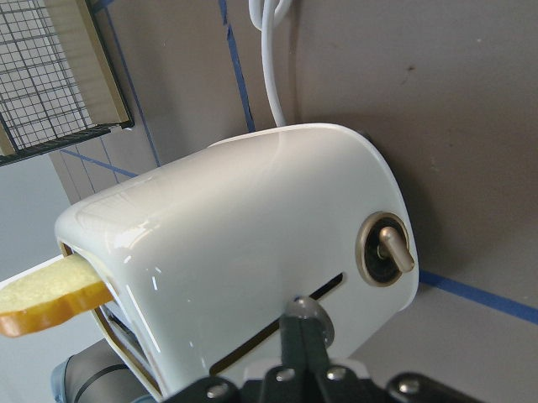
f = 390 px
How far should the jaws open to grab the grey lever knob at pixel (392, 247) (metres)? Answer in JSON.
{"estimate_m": 0.014}
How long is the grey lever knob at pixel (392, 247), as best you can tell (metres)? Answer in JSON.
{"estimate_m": 0.026}
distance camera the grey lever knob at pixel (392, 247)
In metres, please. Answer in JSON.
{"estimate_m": 0.193}
